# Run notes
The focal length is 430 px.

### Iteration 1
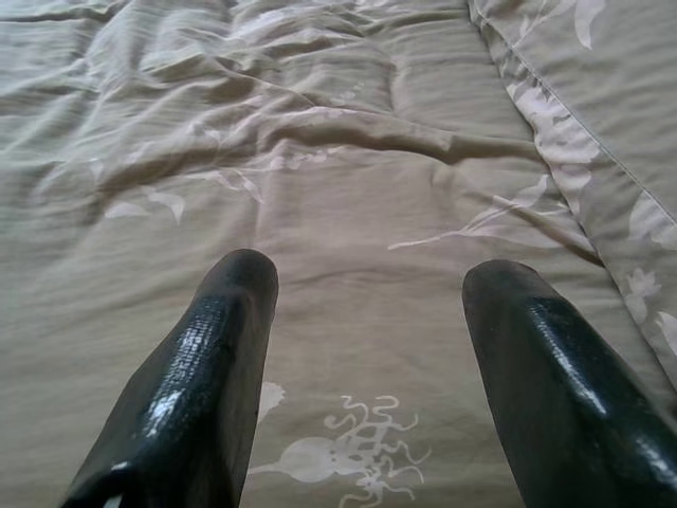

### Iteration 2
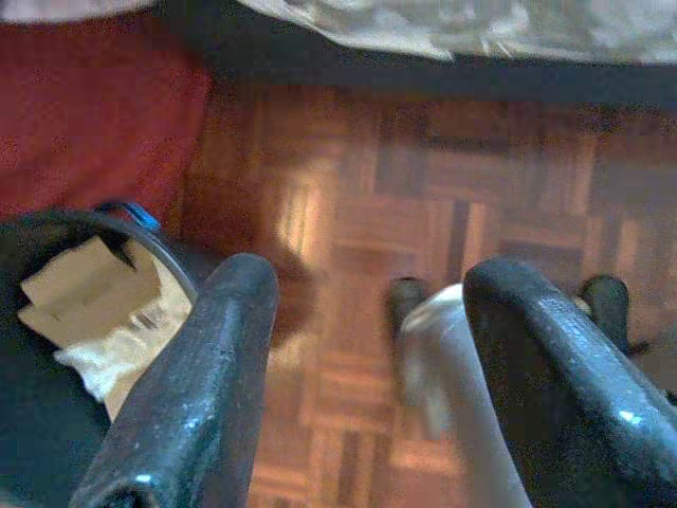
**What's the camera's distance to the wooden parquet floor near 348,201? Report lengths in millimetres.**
662mm

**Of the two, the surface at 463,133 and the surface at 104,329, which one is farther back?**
the surface at 463,133

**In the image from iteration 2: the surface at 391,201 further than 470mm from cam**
yes

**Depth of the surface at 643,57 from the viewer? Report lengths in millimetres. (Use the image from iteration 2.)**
423mm

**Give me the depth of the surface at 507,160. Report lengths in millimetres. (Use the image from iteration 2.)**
628mm

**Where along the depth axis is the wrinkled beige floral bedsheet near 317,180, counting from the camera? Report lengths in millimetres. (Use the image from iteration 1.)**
317mm

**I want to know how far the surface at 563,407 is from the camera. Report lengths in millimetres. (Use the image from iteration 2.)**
62mm

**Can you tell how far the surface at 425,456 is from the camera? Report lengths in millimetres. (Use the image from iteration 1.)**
217mm

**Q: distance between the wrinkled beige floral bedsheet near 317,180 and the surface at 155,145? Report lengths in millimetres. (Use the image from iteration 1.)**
131mm

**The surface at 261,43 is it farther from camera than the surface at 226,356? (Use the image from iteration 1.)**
yes

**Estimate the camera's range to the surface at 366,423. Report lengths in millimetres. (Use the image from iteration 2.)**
696mm

